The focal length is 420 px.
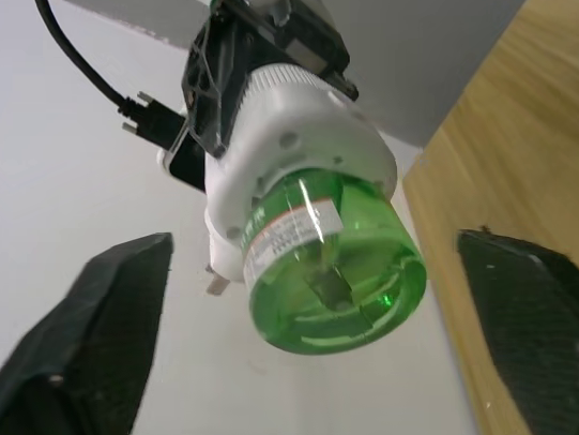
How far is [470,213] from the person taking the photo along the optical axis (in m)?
0.465

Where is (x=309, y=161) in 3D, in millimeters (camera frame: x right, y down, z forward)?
(5, -15, 113)

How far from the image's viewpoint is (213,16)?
0.494 ft

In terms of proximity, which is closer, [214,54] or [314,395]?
[214,54]

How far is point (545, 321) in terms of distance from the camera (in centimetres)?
7.2

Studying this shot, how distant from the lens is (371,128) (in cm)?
11.9

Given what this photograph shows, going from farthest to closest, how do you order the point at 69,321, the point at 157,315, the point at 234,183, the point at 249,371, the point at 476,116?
the point at 476,116 → the point at 249,371 → the point at 234,183 → the point at 157,315 → the point at 69,321

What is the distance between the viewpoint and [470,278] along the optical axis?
0.098 meters

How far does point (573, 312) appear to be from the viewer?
0.066m

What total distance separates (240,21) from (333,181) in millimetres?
76

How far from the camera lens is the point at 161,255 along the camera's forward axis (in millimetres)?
92

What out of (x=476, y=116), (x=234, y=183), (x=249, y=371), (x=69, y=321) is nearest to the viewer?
(x=69, y=321)

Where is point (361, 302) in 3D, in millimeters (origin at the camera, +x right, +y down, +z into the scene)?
(18, 22, 109)

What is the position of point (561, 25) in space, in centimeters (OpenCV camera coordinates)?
(28.2, -19.9, 43.2)

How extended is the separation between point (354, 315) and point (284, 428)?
19.1cm

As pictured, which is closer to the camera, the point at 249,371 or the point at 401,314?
the point at 401,314

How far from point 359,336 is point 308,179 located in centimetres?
4.4

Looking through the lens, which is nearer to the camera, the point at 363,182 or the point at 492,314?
the point at 492,314

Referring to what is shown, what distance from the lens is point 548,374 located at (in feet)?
0.235

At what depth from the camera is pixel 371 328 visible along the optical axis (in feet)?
0.368

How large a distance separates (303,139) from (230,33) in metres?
0.060

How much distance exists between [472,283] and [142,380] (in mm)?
73

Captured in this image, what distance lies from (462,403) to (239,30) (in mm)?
322
